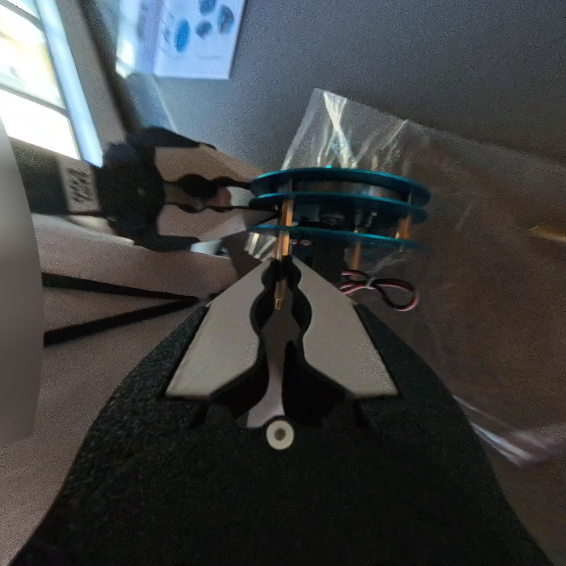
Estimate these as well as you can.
Query: Work out how much farther point (69, 183) lies from the camera than point (350, 310) does. Measure in mm. Leave out the unit.
Result: 86
Query: Work out how much farther point (100, 88) lies from the camera than point (439, 221) does. Measure in mm. Leave out the unit.
Result: 1982
Query: Work out how much farther point (201, 108) lies from the camera than point (511, 308) does. Measure in mm. Leave out the unit.
Result: 183
Query: So how far away from us is point (258, 307) in this picture, in mm? Leave out the unit.
Result: 96
